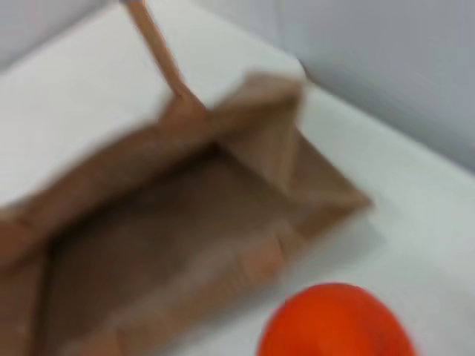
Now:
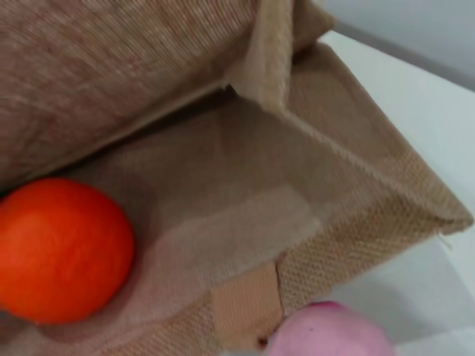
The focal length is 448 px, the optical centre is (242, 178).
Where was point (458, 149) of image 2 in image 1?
[440, 200]
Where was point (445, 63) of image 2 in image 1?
[435, 130]
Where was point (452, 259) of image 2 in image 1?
[432, 279]
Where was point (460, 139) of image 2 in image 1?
[442, 193]
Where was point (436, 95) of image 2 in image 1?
[426, 158]
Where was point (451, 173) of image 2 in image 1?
[434, 218]
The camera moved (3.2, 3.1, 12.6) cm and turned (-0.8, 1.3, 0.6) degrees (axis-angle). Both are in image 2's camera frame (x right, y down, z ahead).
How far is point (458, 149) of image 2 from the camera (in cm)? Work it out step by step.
Same point in image 1: (440, 200)
Lens distortion: small
Without the rotation = (440, 200) rotated by (0.8, -1.3, -0.6) degrees = (428, 192)
Disparity in y = 192 - 149 = 43 px
Pixels from centre = 192 - 178 = 14 px
Depth = (focal length * move down - pixels from centre * move ahead) / disparity = (448 * 3.1 - 14 * 12.6) / 43 = (1388.8 - 176.4) / 43 = 1212.4 / 43 = 28.2 cm
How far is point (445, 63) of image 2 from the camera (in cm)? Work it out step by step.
Same point in image 1: (435, 130)
Lens distortion: small
Without the rotation = (435, 130) rotated by (0.8, -1.3, -0.6) degrees = (423, 122)
Disparity in y = 122 - 63 = 59 px
Pixels from centre = 122 - 178 = -56 px
Depth = (focal length * move down - pixels from centre * move ahead) / disparity = (448 * 3.1 - (-56) * 12.6) / 59 = (1388.8 - (-705.6)) / 59 = 2094.4 / 59 = 35.5 cm
